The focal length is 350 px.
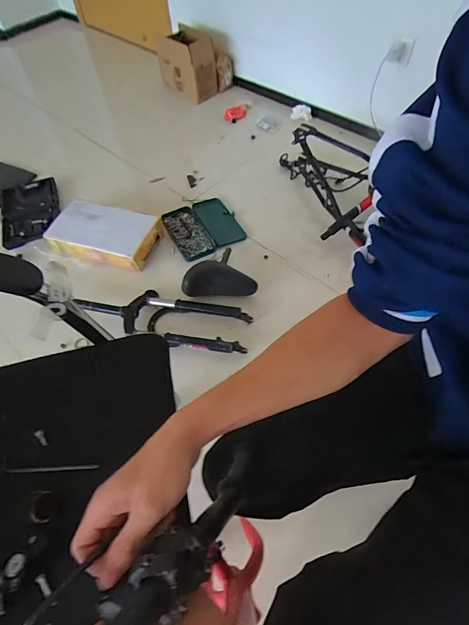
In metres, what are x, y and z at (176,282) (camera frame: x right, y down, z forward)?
(-0.195, -0.099, 1.181)

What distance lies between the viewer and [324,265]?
120.2cm

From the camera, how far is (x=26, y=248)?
1.15 meters

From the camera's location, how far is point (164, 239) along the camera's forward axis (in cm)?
124.6

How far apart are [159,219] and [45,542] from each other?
1.01m

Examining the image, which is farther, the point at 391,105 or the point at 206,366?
the point at 391,105

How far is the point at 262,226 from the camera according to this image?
1.35m

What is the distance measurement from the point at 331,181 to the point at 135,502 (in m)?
1.39

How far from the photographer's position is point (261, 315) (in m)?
1.07

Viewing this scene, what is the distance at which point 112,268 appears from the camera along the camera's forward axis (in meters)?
1.20

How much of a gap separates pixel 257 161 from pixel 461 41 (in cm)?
136.3

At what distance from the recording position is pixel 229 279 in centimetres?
106.9

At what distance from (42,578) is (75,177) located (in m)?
1.64

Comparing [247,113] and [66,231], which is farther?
[247,113]

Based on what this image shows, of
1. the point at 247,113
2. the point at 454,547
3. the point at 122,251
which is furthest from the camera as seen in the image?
the point at 247,113

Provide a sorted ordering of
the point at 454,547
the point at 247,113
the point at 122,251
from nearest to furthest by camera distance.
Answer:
the point at 454,547 → the point at 122,251 → the point at 247,113

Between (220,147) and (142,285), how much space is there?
2.399 ft

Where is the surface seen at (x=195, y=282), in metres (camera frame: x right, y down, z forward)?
(-0.117, -0.092, 1.055)

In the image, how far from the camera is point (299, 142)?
1.28 m

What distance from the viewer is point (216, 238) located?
1.22 meters

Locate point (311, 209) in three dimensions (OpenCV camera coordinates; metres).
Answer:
(0.305, -0.405, 1.379)

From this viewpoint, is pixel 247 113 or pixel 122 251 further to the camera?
pixel 247 113

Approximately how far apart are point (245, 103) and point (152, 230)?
99.9 cm
